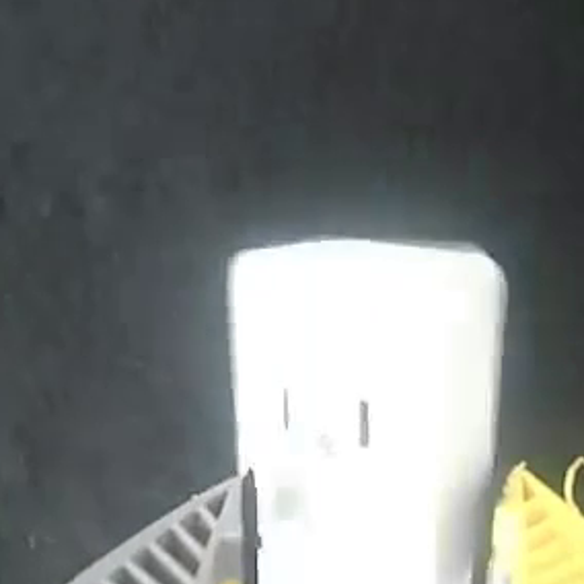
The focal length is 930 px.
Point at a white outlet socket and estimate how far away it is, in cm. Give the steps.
Pixel: (365, 379)
Endpoints: (237, 455), (492, 455)
Size in pixels = 492 - 237 = 255 px
Physical size ≈ 3.5 cm
Depth = focal length * physical size / size in pixels = 930 * 3.5 / 255 = 12.8 cm
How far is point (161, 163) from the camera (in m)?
0.134
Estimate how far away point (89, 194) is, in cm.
13.4
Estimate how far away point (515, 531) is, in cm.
11.2
